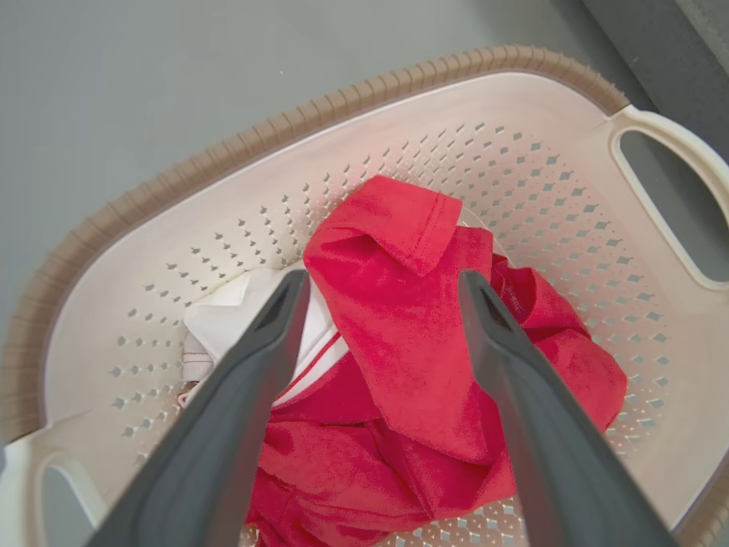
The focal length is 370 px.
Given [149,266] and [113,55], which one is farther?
[113,55]

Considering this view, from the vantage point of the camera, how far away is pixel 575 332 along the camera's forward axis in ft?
0.725

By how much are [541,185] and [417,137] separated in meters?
0.090

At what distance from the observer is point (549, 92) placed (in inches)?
7.05

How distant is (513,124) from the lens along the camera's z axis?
20.0cm

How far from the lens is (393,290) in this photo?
180 millimetres

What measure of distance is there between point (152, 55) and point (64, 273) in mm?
210

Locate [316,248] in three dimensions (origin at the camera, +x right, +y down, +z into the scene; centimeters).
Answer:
(-2.3, -1.2, 17.8)

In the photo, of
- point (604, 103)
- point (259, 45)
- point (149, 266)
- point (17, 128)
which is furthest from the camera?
point (259, 45)

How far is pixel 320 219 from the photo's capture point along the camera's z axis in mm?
197

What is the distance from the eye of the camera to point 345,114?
14.6 cm

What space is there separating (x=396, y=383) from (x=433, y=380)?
0.017 metres

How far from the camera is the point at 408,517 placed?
0.185 metres

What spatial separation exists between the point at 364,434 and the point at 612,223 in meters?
0.176

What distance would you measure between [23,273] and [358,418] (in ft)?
0.669

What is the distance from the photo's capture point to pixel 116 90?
0.773 ft

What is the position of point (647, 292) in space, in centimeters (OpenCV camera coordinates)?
(15.7, 1.0, 20.0)

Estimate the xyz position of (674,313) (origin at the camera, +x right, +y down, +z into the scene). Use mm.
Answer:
(163, 21, 189)

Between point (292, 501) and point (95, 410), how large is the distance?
0.339 feet

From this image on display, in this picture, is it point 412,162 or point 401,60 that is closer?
point 412,162

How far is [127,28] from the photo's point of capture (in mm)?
244

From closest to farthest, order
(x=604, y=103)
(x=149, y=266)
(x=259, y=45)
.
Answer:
(x=149, y=266), (x=604, y=103), (x=259, y=45)

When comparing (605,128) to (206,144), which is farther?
(206,144)
